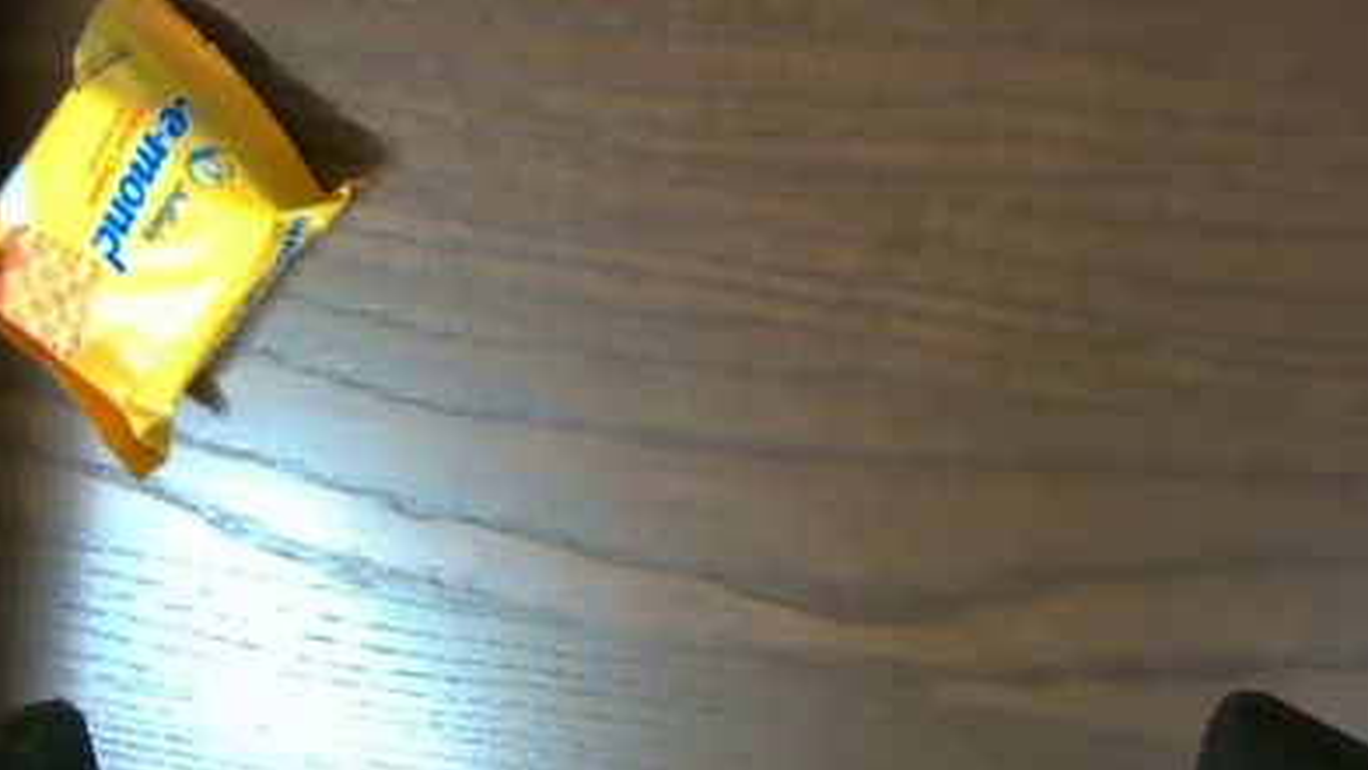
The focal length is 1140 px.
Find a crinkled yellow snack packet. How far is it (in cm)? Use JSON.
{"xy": [162, 204], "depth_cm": 21.8}
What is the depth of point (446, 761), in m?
0.27
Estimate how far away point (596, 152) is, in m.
0.23
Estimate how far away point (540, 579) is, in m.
0.26
